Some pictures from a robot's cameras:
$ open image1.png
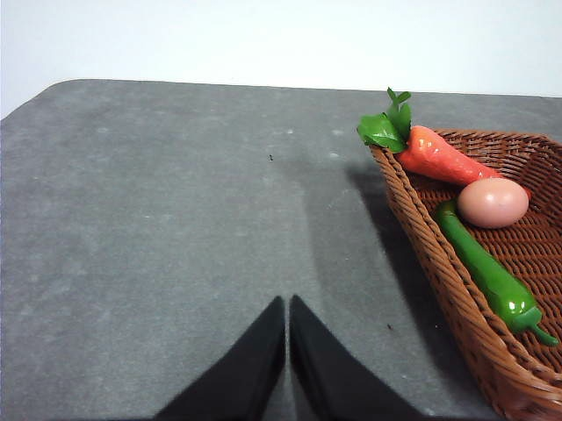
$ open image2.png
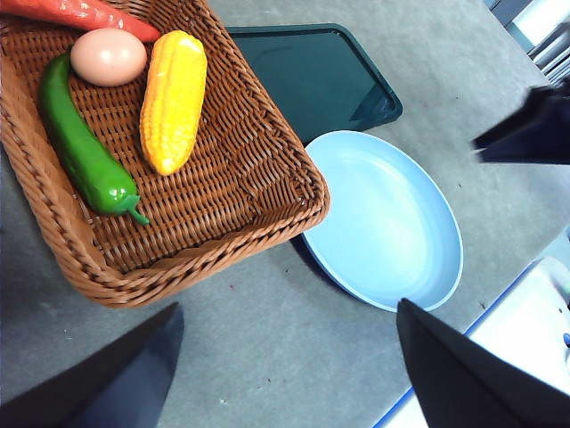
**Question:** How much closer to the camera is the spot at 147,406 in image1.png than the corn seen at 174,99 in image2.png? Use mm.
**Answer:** 93 mm

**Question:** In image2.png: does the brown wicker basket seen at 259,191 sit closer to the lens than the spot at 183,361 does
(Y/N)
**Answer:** N

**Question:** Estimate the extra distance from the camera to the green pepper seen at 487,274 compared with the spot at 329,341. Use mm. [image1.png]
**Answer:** ~168 mm

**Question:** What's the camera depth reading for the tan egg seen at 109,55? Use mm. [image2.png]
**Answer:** ~316 mm

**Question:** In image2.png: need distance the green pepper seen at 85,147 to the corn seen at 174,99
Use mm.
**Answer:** ~74 mm

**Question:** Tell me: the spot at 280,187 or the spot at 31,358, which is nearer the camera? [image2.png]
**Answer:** the spot at 31,358

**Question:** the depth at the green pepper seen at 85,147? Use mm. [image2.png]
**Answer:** ~275 mm

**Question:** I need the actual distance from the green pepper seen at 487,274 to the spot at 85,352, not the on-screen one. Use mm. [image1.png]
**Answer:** ~256 mm

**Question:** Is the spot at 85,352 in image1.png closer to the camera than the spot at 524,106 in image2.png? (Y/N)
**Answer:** Y

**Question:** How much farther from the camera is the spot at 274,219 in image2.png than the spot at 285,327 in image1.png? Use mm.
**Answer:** 41 mm

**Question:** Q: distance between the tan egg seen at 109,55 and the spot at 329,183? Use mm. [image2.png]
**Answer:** ~225 mm

